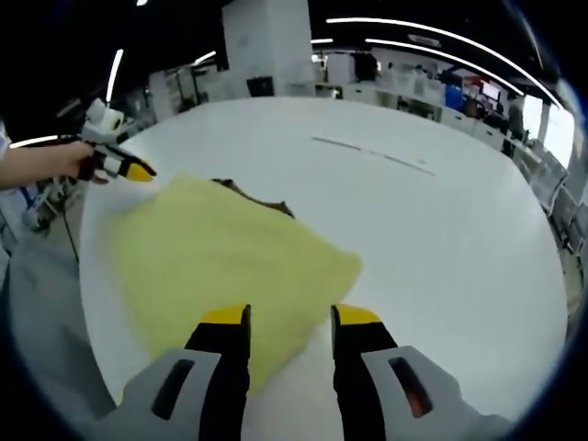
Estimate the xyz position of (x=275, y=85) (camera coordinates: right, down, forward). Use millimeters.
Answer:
(-223, -1929, 2291)

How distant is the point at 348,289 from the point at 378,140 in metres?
0.40

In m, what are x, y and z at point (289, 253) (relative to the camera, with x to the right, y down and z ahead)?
(-0.001, 0.031, 0.189)

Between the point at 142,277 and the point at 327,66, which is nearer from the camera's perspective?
the point at 142,277

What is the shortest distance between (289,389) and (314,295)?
0.08 meters

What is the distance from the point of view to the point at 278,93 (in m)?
2.38

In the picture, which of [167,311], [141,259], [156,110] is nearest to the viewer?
[167,311]

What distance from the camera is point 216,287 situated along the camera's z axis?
6.64 inches

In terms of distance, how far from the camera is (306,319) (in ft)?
0.46

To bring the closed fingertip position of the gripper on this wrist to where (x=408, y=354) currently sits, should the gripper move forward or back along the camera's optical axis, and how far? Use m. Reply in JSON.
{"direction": "back", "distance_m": 0.076}

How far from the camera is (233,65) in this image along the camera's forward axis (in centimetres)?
238.9

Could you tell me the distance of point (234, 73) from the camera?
2.49 metres

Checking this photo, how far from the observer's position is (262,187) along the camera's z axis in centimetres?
29.1

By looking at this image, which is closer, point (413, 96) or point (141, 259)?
point (141, 259)

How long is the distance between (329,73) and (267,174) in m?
2.36

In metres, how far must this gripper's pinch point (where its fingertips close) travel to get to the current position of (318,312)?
0.03

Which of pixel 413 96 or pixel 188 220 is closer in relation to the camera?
pixel 188 220

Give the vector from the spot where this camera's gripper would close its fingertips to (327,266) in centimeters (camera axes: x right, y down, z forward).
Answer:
(2.3, -1.3, 4.8)

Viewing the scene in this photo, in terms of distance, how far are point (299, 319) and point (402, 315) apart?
9.0 centimetres

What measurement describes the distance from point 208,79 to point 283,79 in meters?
3.87

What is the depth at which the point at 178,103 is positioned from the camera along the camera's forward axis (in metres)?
4.83

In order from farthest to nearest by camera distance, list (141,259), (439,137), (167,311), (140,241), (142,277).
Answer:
(439,137) → (140,241) → (141,259) → (142,277) → (167,311)

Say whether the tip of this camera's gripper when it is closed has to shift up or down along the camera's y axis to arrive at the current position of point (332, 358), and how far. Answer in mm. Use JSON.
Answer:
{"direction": "down", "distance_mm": 49}

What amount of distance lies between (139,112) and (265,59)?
460.3 cm

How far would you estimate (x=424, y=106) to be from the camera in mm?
2670

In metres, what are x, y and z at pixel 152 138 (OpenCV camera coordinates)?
(-0.762, -0.459, 0.809)

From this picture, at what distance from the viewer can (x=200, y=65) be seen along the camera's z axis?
161.55 inches
